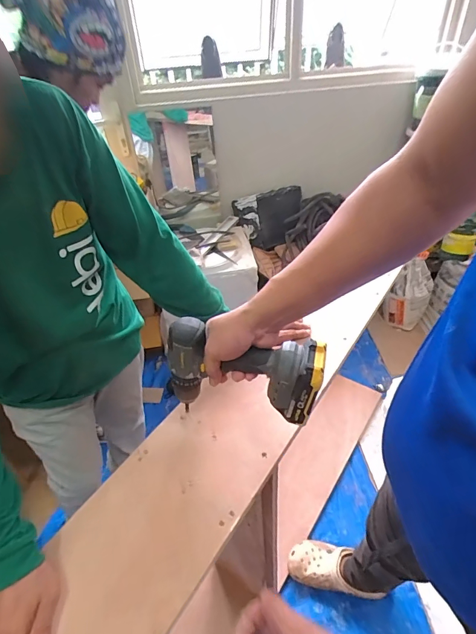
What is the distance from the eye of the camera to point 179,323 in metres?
0.52

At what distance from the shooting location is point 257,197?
1.79 m

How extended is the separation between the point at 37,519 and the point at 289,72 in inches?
79.03

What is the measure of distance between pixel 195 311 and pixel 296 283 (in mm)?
321

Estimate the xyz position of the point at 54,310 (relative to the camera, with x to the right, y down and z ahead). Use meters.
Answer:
(-0.312, -0.012, 0.641)

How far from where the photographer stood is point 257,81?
162.3 cm

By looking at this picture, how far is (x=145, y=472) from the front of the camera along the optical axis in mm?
576

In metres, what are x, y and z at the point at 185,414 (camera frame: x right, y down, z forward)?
(-0.090, 0.168, 0.651)

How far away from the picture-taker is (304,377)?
1.579 feet

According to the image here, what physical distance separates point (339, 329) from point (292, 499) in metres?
0.83

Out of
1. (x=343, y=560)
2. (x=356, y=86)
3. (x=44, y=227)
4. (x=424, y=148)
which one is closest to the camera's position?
(x=424, y=148)

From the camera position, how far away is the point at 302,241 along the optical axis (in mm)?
1788

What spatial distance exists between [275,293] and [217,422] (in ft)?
0.95

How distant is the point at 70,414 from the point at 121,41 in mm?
828

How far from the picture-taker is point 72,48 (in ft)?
2.52

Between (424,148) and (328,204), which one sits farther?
(328,204)

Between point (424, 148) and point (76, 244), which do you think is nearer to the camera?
point (424, 148)

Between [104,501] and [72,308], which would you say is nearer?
[104,501]

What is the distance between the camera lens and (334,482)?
54.30 inches

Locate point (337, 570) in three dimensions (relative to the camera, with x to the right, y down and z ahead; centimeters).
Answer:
(28.0, 71.7, 106.8)

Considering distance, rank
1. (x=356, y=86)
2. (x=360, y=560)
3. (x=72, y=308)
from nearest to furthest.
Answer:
(x=72, y=308) < (x=360, y=560) < (x=356, y=86)

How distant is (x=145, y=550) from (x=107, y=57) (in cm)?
91.7

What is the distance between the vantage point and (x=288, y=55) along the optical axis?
1.41m
